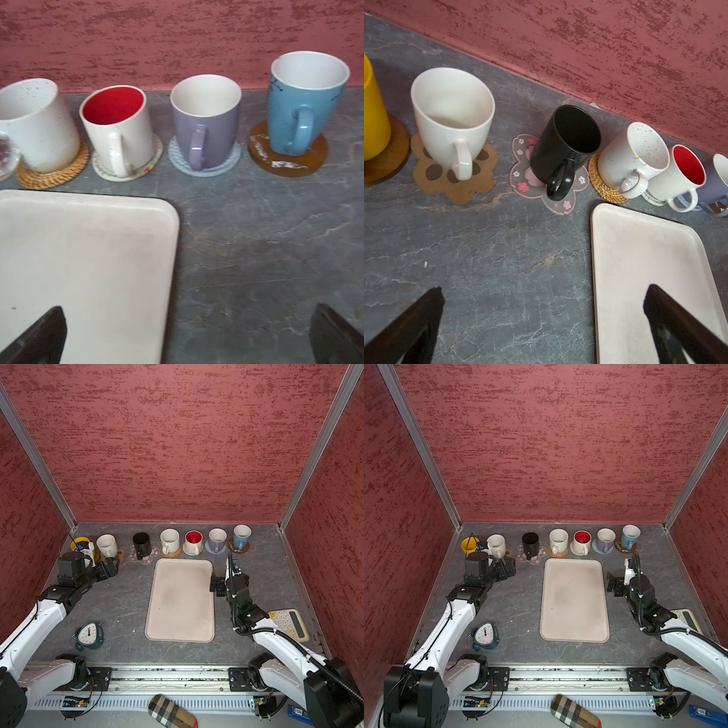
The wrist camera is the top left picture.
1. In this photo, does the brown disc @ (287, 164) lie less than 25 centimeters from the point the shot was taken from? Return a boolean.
False
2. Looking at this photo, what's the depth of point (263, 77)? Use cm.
48.6 centimeters
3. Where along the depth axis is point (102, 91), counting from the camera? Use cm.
33.8 centimeters
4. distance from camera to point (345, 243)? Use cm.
27.2 centimeters
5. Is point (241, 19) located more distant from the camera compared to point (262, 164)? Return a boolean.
True
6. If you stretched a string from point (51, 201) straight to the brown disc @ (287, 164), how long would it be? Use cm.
31.7 centimeters
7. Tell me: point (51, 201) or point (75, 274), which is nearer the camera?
Point (75, 274)
